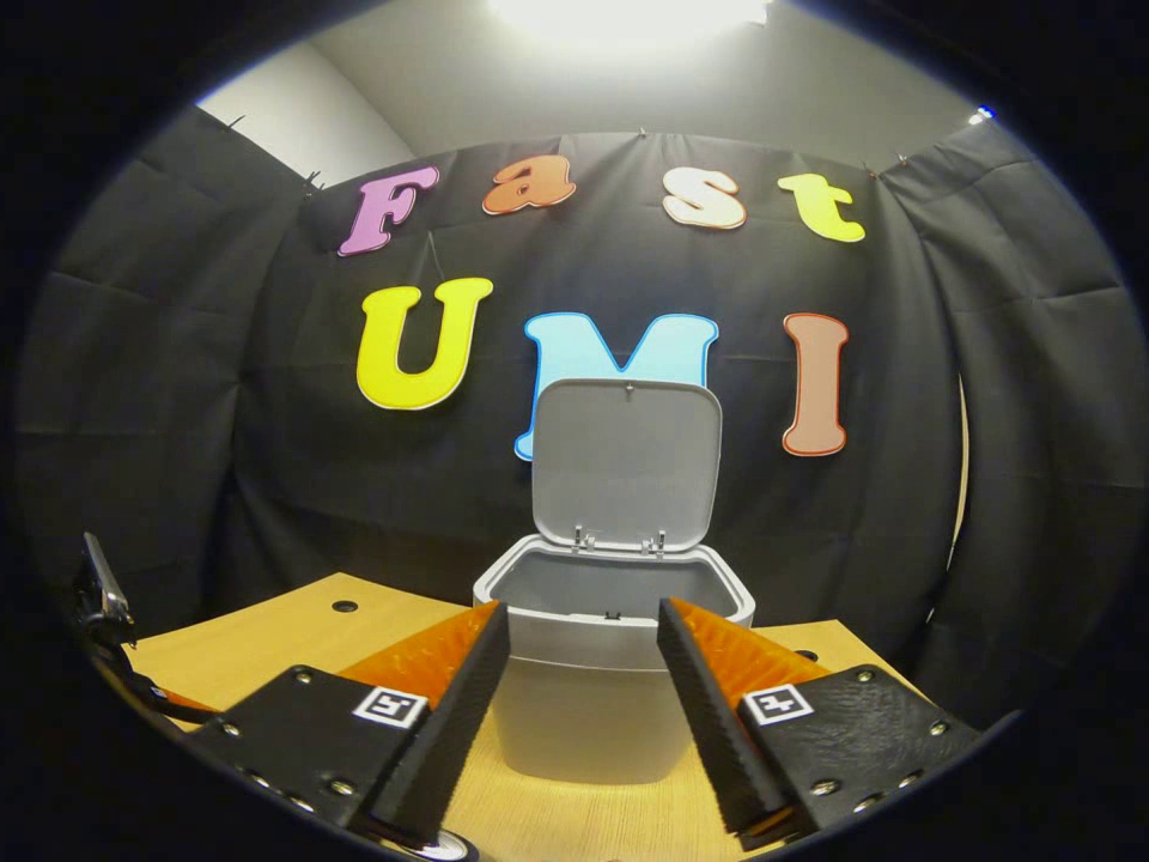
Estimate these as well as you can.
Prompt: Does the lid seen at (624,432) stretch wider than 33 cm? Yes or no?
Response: no

